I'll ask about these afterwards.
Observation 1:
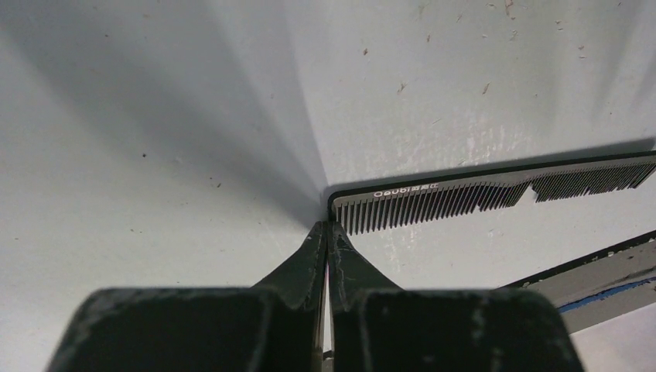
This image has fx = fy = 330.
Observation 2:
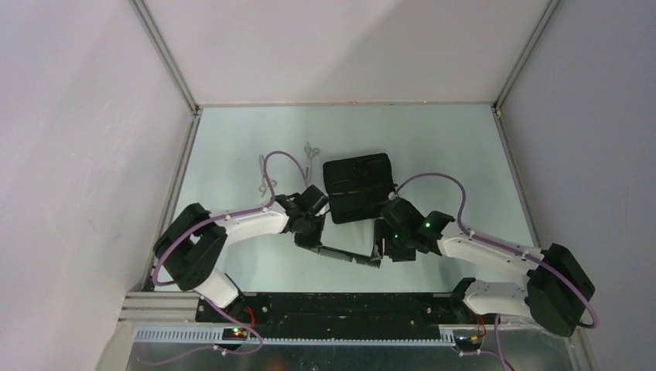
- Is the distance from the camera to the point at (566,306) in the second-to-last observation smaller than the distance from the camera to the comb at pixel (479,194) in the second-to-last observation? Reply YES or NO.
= NO
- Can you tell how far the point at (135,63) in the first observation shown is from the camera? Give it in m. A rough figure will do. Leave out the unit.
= 0.09
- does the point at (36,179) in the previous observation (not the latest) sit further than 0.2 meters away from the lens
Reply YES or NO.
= NO
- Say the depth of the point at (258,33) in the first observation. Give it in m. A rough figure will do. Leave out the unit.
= 0.10
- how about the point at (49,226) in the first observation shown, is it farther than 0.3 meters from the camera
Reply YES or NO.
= NO
